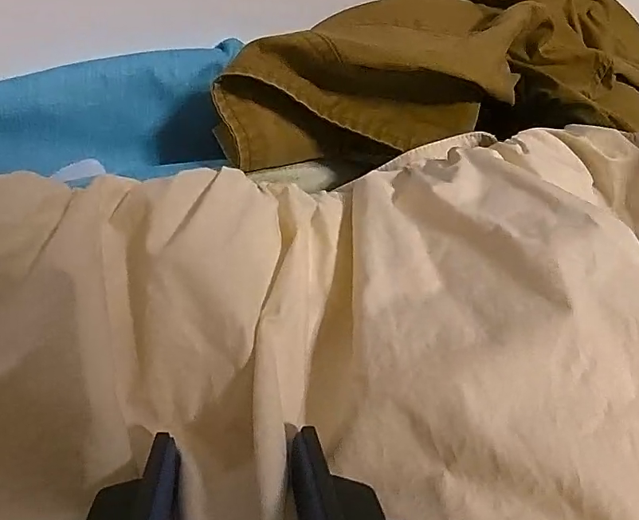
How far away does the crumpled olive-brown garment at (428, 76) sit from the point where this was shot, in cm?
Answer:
around 24.7 centimeters
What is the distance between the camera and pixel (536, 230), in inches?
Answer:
around 6.6 inches
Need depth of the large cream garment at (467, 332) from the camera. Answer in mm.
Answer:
around 140 millimeters
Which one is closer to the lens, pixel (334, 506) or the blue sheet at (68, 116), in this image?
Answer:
pixel (334, 506)
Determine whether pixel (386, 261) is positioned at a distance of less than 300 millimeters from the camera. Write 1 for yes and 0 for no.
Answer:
1
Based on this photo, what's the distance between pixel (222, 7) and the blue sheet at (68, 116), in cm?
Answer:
around 11.5 centimeters
